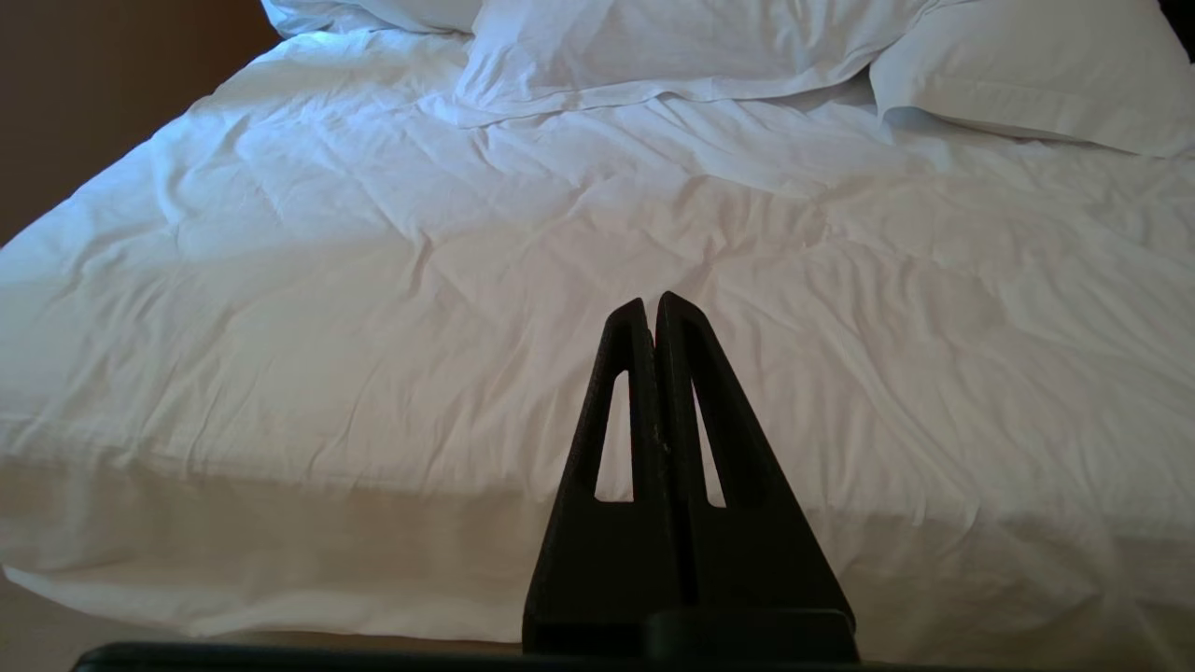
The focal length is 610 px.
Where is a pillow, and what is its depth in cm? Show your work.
Position in the image: (570, 54)
Opposite edges: (469, 62), (868, 62)
Span in pixels = 868 - 469 = 399 px
Actual span ≈ 62.3 cm
Distance from the camera = focal length * actual span / span in pixels = 610 * 62.3 / 399 = 95.2 cm
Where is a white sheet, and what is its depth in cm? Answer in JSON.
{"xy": [309, 300], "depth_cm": 61.8}
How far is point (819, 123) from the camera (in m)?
0.900
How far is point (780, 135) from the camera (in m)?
0.873
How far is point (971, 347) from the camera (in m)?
0.552
